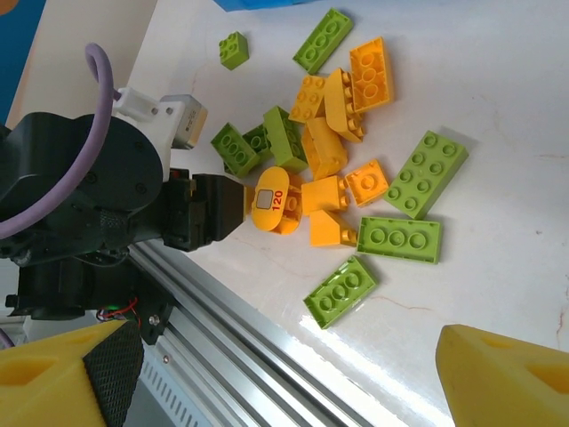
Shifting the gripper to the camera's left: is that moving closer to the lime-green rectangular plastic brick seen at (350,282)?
no
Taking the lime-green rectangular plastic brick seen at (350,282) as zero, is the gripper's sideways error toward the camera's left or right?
left
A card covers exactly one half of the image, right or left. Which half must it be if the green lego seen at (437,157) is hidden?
right
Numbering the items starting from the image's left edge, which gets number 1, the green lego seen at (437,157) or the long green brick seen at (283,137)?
the long green brick
